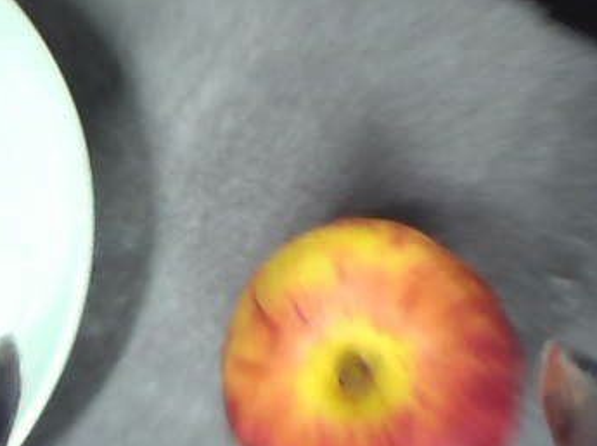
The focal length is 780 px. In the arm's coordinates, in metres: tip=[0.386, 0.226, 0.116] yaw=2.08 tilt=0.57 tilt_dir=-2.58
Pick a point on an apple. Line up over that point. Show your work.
Apple: pixel (371, 353)
Going straight down, the gripper lands at: (287, 366)
Offset right in the picture ≈ 0.018 m
Offset up in the picture ≈ 0.003 m
Picture right, in the arm's axes = (cos(yaw), sin(yaw)) = (cos(2.08), sin(2.08)) = (-0.487, 0.873)
Picture up, in the arm's axes = (-sin(yaw), cos(yaw)) = (-0.873, -0.487)
Move = offset right × picture right + offset up × picture up = 0.018 × (-0.487, 0.873) + 0.003 × (-0.873, -0.487) = (-0.011, 0.014) m
New position = tip + move = (0.386, 0.226) + (-0.011, 0.014) = (0.375, 0.240) m
Length of the move = √((-0.011)² + 0.014²) = 0.018 m
Lined up to begin with (within 0.02 m)? 0.018 < 0.02, so yes
